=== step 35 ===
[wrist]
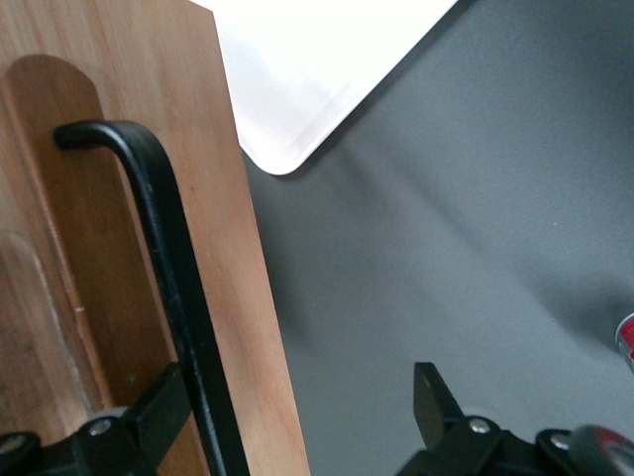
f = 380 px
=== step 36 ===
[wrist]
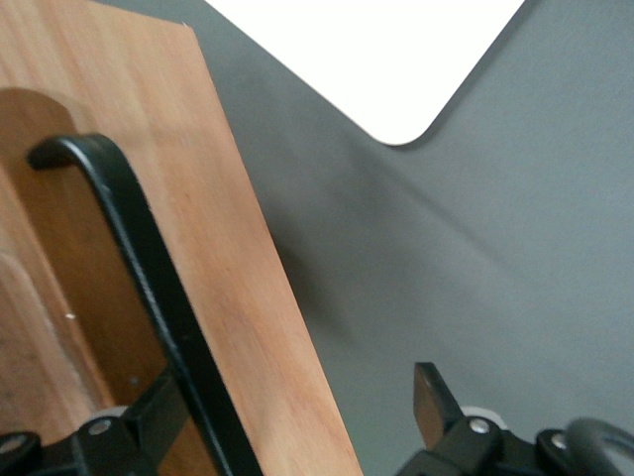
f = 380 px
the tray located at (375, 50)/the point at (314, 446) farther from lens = the tray located at (375, 50)
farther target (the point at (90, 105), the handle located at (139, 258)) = the point at (90, 105)
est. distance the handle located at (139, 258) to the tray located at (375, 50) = 28.1 cm
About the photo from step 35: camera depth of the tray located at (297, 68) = 34.6 cm
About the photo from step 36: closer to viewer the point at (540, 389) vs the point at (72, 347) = the point at (72, 347)
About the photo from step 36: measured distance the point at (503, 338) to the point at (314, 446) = 22.5 cm
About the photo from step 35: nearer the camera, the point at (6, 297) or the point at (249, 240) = the point at (6, 297)
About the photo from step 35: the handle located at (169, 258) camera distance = 11.3 cm
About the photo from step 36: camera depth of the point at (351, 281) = 40.7 cm
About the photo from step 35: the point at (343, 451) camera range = 45.6 cm
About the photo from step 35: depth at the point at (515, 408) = 36.1 cm
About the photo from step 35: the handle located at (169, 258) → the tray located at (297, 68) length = 28.4 cm
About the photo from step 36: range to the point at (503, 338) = 35.1 cm
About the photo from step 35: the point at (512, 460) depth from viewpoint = 9.0 cm
